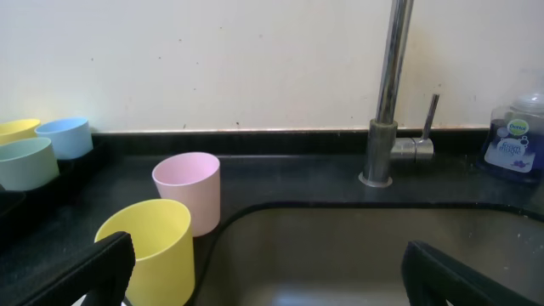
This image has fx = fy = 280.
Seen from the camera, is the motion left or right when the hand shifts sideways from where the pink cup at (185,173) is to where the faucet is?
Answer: right
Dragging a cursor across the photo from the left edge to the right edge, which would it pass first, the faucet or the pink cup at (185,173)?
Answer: the pink cup
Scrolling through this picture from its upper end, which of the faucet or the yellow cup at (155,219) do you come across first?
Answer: the faucet
